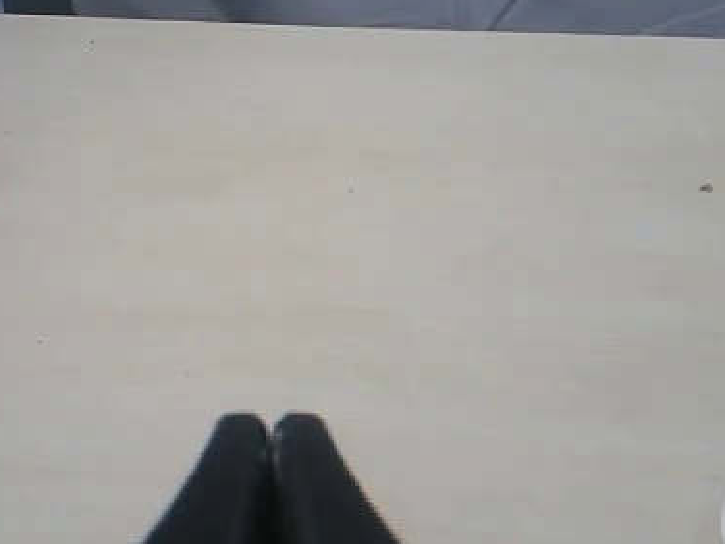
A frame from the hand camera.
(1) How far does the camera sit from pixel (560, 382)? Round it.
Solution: Close to 39 centimeters.
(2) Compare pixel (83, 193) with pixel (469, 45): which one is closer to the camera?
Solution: It looks like pixel (83, 193) is nearer.
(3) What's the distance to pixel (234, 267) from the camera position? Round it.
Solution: 44 centimeters.
